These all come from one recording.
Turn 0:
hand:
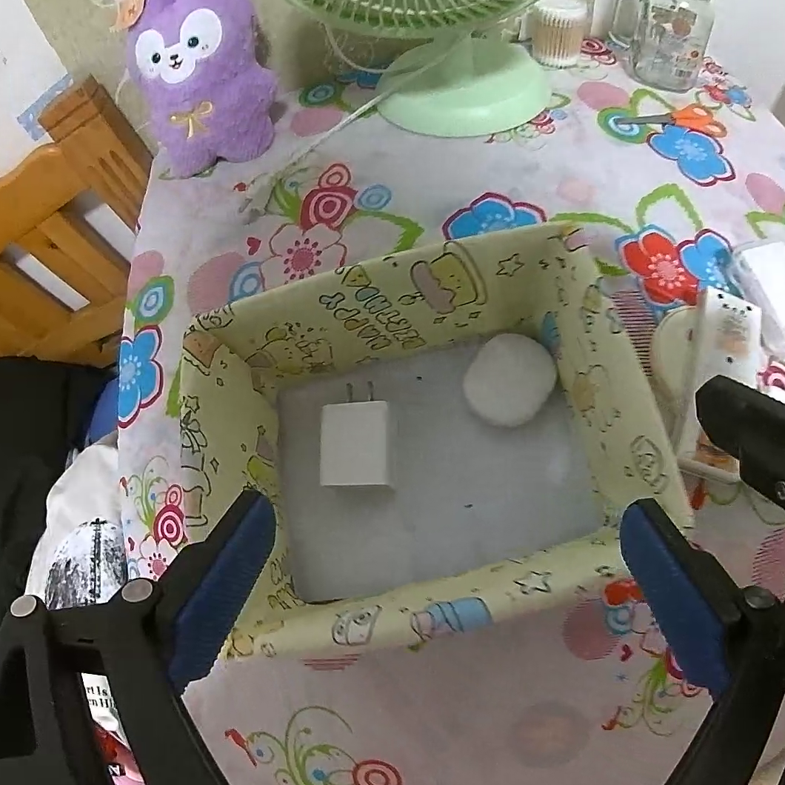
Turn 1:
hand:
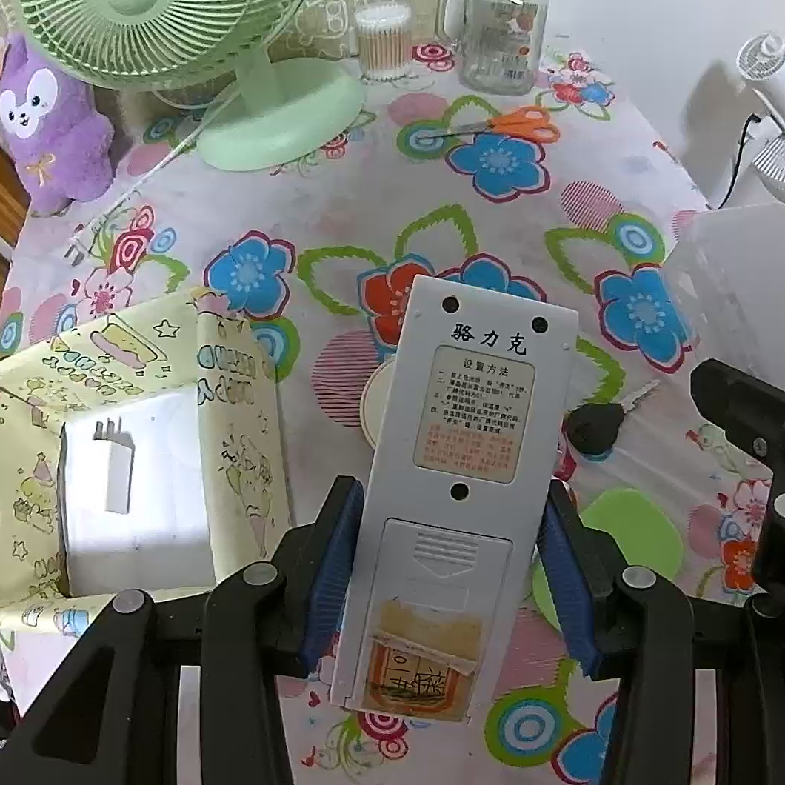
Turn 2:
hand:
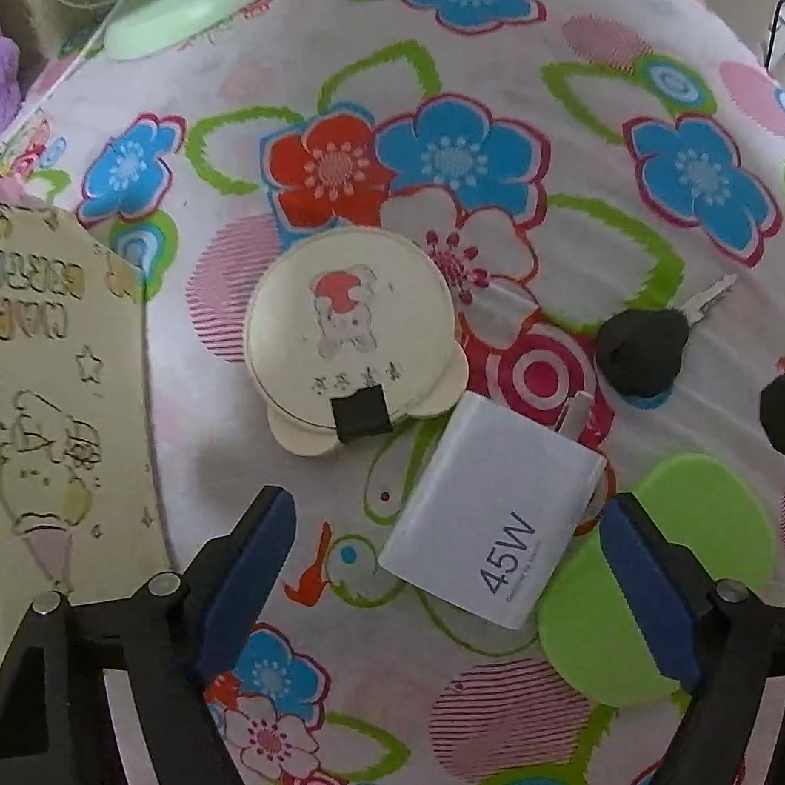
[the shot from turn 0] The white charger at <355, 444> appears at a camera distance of 0.238 meters.
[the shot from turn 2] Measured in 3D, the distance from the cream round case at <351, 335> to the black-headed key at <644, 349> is 0.101 meters.
